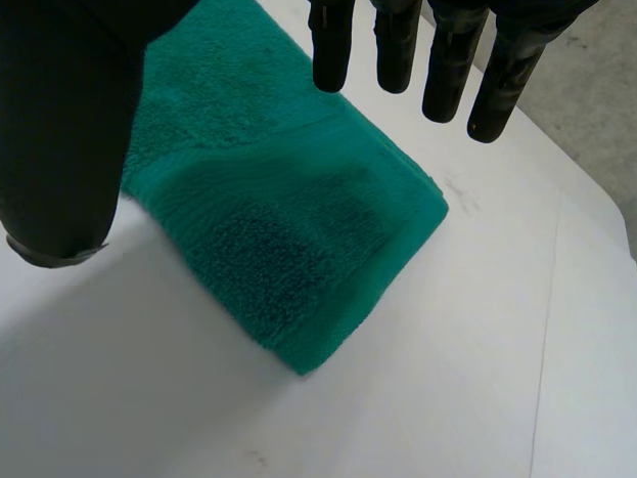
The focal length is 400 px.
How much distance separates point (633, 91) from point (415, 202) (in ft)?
1.61

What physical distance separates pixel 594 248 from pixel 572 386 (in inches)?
9.12

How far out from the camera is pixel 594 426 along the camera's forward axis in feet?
0.83

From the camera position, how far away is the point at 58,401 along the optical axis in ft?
0.39

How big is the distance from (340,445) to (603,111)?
636mm

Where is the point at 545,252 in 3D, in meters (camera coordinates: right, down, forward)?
(0.202, 0.012, 0.358)

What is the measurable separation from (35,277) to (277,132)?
150 millimetres

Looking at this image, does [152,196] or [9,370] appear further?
[152,196]

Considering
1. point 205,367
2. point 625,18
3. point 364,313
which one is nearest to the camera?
point 205,367

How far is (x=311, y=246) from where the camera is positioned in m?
0.20

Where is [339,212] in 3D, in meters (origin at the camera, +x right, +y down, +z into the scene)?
(0.012, -0.015, 0.229)

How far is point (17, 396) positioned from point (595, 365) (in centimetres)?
34.5

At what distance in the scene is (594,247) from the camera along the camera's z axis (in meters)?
0.44

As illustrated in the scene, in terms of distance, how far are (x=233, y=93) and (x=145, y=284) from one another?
0.14m

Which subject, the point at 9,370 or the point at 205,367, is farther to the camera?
the point at 205,367

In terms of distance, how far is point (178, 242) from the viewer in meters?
0.17

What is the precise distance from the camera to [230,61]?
10.05 inches

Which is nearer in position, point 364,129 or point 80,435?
point 80,435

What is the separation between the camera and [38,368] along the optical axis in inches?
4.79

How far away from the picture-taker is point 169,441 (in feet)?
0.42

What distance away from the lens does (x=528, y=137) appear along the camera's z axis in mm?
549

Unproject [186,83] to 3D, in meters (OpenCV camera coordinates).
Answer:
(-0.074, -0.088, 0.224)

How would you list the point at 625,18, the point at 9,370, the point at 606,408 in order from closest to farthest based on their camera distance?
the point at 9,370, the point at 606,408, the point at 625,18
